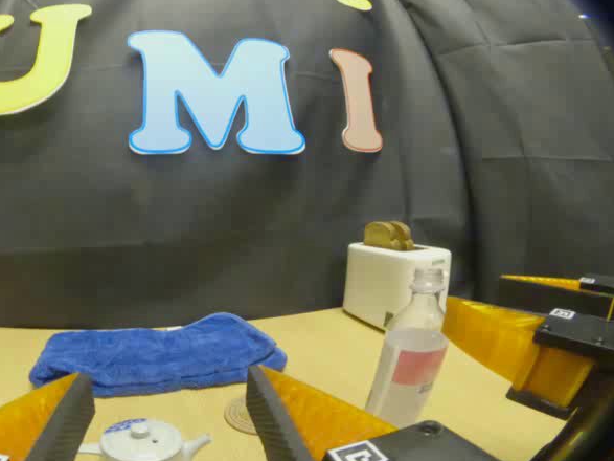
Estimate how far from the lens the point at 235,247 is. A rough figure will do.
71cm
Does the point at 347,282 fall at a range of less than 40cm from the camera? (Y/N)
N
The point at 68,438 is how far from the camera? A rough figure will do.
7cm
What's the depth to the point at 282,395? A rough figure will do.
12cm
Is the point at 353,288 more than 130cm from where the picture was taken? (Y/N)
N
